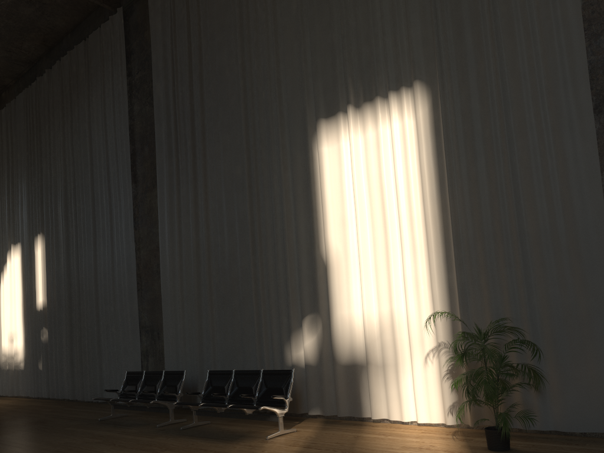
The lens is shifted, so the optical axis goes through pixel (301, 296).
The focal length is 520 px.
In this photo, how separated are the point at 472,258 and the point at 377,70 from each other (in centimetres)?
294

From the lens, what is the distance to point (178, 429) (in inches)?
305

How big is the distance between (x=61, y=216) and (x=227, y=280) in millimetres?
6513

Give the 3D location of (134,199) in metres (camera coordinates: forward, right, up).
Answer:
(11.22, -3.62, 2.10)

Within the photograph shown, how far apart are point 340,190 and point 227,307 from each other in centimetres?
295

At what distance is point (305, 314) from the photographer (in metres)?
7.81

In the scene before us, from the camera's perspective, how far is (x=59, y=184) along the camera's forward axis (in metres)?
13.2

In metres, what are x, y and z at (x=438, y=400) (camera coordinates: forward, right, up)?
(6.48, 1.71, -1.30)

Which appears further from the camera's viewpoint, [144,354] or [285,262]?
[144,354]

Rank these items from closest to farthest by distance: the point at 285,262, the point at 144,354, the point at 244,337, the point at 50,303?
the point at 285,262
the point at 244,337
the point at 144,354
the point at 50,303

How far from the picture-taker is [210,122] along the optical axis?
30.7ft

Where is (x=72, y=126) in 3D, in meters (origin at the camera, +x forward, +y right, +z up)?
(12.77, -5.66, 4.19)

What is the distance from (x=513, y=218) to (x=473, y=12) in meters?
2.58

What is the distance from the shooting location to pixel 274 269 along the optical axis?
27.3ft

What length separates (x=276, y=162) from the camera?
8303 mm

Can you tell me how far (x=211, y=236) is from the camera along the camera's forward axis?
9337mm

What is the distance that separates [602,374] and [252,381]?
4.39 m

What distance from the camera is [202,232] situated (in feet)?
31.2

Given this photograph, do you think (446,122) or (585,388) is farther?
(446,122)

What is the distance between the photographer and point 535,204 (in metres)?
5.71

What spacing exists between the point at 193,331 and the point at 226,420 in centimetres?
204

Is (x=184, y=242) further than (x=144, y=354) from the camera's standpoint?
No

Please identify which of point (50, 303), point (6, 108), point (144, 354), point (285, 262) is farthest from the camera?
point (6, 108)
